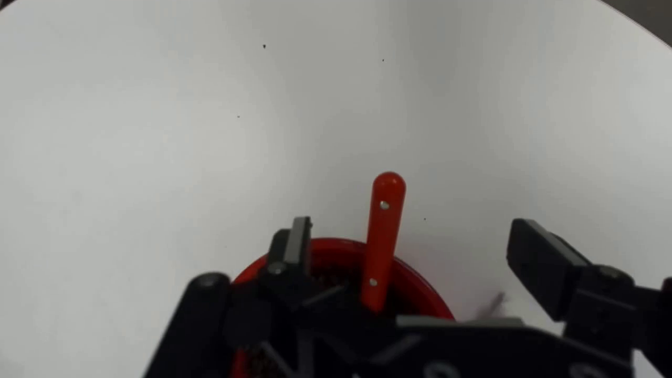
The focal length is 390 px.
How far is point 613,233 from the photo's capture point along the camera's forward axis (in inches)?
10.08

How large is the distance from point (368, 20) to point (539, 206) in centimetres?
18.6

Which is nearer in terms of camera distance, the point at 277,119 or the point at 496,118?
the point at 496,118

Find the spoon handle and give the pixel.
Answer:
[385,236]

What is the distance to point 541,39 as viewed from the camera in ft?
0.896

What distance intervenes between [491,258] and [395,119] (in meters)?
0.121

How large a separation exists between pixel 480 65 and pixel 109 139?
0.310 metres

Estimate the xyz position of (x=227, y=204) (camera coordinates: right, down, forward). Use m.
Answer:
(-0.087, 0.011, 0.309)

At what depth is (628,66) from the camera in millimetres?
261

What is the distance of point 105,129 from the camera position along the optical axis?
33.6cm

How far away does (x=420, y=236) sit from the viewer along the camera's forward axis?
0.279 meters

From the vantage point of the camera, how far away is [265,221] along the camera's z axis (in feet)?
0.989

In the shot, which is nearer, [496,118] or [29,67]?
[496,118]

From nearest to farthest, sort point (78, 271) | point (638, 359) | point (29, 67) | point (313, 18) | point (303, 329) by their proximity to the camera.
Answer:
point (303, 329) → point (638, 359) → point (313, 18) → point (78, 271) → point (29, 67)

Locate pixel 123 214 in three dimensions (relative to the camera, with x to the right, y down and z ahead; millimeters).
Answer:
(-180, 21, 326)

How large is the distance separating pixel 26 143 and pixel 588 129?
1.517ft

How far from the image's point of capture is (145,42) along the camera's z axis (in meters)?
0.335

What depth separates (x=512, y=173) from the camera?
0.270 m
